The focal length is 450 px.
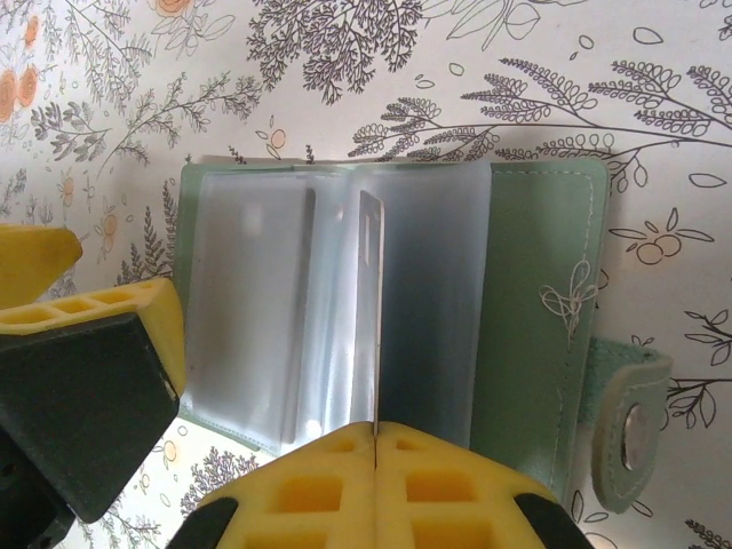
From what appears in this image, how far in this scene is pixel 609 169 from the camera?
10.7cm

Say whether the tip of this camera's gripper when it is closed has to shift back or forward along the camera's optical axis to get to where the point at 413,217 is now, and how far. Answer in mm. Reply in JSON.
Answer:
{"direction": "forward", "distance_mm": 33}

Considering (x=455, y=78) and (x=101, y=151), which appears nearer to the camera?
(x=455, y=78)

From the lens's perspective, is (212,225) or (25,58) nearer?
(212,225)

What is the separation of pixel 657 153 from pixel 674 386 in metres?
0.052

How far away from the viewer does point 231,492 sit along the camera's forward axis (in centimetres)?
6.5

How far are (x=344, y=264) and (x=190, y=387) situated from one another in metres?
0.094

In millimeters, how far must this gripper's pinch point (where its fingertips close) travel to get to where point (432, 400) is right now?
32

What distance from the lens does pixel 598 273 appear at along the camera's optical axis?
0.350 feet

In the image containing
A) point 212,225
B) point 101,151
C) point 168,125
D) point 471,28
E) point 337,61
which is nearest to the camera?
point 471,28

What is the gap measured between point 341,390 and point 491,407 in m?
0.046

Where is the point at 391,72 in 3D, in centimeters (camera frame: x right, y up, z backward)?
(0.7, 6.4, -14.2)

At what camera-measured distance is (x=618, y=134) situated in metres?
0.106

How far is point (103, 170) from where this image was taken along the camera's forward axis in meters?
0.243

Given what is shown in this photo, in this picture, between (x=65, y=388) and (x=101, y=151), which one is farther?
(x=101, y=151)

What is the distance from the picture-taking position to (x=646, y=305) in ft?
0.332

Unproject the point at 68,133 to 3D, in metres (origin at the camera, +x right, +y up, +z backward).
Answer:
(-0.184, 0.086, -0.269)

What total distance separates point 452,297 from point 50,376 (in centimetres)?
10.0

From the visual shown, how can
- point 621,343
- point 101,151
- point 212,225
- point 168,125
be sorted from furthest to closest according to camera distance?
point 101,151
point 168,125
point 212,225
point 621,343

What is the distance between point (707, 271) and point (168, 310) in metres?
0.146

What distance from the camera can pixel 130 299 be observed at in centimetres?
13.4

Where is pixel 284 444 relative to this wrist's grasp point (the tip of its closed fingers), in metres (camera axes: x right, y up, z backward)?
(-0.031, -0.024, -0.062)

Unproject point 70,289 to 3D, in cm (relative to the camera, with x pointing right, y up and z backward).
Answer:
(-17.5, -0.9, -25.9)

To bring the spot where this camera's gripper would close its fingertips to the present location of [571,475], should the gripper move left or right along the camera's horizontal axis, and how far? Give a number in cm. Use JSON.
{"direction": "right", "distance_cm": 4.8}

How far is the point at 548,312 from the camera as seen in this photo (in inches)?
4.42

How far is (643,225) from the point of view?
102mm

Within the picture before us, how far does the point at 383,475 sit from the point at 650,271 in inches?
3.02
